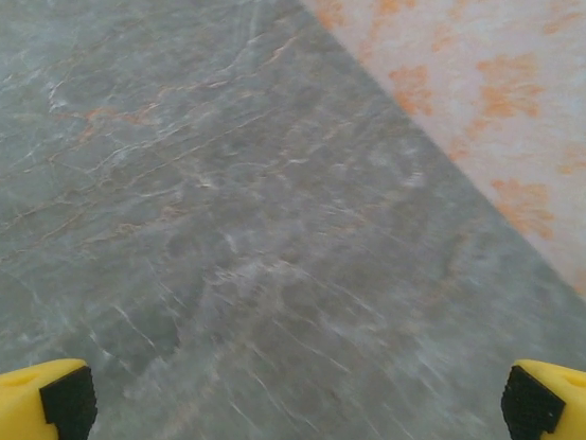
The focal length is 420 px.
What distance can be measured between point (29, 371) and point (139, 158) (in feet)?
0.56

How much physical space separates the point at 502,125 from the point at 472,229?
105 mm

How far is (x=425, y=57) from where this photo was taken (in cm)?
35.6

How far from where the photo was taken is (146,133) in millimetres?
250

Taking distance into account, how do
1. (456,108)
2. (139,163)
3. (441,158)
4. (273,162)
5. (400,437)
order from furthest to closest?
(456,108) > (441,158) > (273,162) > (139,163) > (400,437)

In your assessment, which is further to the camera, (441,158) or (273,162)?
(441,158)

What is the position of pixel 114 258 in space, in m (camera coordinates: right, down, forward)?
(-0.086, 0.018, 0.201)

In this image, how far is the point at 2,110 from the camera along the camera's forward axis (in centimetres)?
23.6

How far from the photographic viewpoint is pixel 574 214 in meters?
0.29

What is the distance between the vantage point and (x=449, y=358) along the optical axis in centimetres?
20.8

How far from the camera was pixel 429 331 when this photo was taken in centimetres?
21.5

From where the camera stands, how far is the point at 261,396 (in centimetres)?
17.9

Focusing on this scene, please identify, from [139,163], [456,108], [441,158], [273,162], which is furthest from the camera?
[456,108]

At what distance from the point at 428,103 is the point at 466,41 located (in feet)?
0.20

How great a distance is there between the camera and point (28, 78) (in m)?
0.25

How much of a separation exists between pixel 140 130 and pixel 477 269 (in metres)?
0.22

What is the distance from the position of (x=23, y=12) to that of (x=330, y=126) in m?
0.23

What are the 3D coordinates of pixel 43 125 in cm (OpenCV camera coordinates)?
(-14.2, -5.4, 23.6)

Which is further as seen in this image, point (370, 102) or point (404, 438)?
point (370, 102)

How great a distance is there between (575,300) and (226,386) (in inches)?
8.44

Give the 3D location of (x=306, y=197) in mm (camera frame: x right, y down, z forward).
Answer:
(8, -13, 248)

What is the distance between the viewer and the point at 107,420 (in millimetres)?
162

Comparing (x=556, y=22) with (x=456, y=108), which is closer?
(x=556, y=22)
